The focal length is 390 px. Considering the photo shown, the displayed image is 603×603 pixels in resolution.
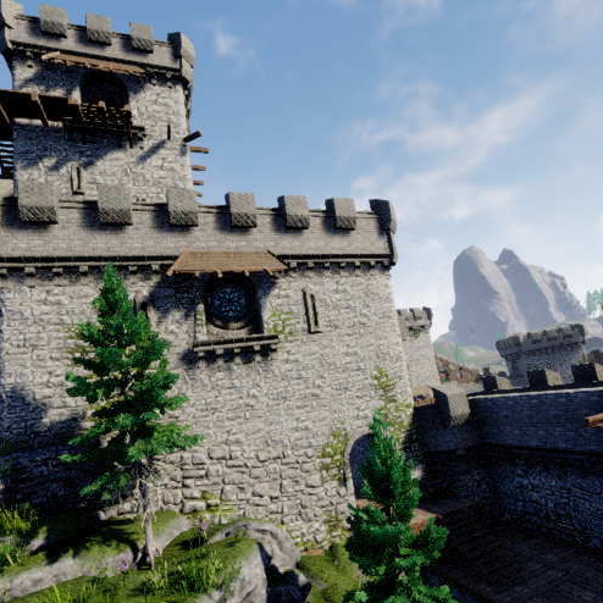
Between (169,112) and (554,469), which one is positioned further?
(169,112)

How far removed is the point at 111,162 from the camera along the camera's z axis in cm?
2635

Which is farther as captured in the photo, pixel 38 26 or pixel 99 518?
pixel 38 26

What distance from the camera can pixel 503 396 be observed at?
19.8m

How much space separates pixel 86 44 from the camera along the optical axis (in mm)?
27522

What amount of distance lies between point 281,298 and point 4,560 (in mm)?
14655

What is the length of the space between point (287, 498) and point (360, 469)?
281 inches

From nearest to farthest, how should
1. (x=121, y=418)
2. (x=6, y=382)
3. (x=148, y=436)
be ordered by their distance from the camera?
(x=121, y=418), (x=148, y=436), (x=6, y=382)

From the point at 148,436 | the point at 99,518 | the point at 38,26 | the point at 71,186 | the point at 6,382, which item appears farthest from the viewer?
the point at 38,26

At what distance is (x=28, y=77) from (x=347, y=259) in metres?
22.7

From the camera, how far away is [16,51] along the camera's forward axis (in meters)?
26.3

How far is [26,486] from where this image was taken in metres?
15.4

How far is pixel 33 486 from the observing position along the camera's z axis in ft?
50.9

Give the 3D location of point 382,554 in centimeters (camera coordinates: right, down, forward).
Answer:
(264, 821, 1204)

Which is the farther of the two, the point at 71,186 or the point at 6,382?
the point at 71,186

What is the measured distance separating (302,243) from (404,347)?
139 ft

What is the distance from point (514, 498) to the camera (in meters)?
19.9

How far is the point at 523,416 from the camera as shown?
18.7 metres

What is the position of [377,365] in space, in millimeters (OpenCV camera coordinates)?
(4448, 3741, 22112)

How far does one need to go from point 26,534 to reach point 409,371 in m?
52.9

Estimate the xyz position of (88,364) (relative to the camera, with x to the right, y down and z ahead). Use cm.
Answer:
(-789, 239, 1513)

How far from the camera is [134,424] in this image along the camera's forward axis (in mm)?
13673

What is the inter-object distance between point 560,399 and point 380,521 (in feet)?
36.4
